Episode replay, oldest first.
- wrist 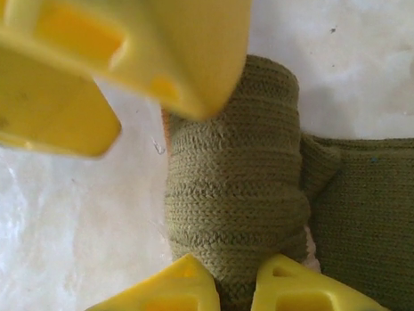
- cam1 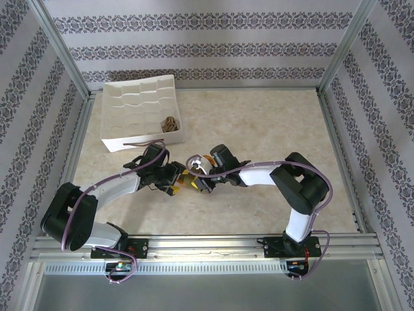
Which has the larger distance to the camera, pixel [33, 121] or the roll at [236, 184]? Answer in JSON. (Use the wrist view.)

{"value": "pixel [33, 121]"}

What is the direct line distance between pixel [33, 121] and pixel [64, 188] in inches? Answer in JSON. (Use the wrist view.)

{"value_in": 2.4}

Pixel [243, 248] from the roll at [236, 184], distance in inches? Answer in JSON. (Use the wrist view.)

{"value_in": 0.6}

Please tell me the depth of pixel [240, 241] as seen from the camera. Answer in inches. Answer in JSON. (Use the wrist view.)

{"value_in": 3.2}

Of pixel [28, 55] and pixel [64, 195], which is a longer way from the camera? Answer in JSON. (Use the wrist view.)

{"value": "pixel [64, 195]"}

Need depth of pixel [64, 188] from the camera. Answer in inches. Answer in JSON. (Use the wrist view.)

{"value_in": 6.4}

